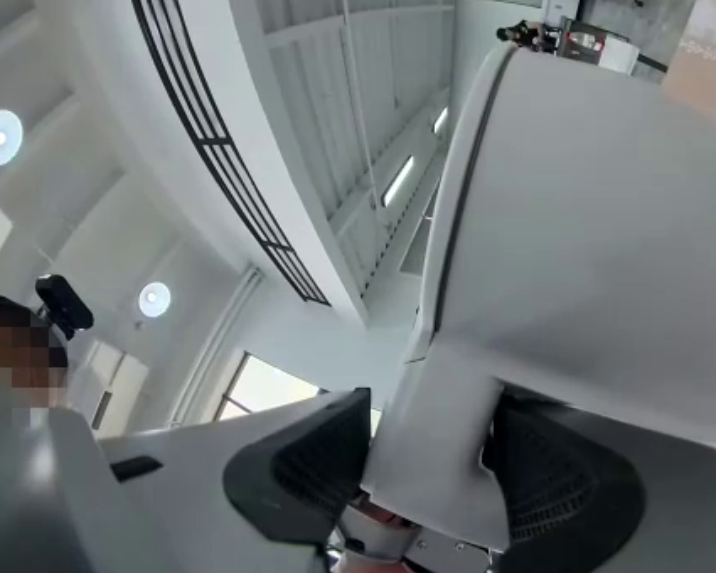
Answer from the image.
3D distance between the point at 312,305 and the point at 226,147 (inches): 118
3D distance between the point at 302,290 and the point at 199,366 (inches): 86
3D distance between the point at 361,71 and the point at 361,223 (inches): 79
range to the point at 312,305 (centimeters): 466
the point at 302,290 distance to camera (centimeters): 446
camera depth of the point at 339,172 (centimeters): 287
